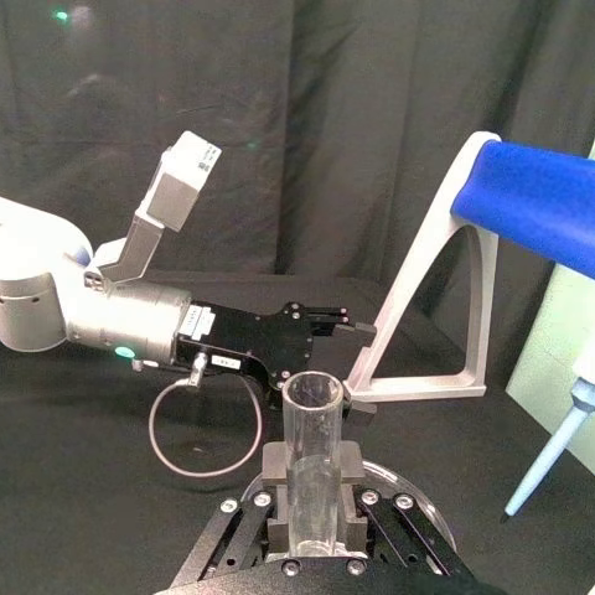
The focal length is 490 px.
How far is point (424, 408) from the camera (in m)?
0.52
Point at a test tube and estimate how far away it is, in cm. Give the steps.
Position in the image: (312, 393)
Edge pixels: (286, 464), (340, 464)
Size in pixels = 340 − 286 = 54 px
Actual size ≈ 1.4 cm
Distance = focal length × actual size ÷ size in pixels = 490 × 1.4 ÷ 54 = 12.7 cm
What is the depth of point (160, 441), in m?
0.42
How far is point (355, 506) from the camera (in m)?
0.13
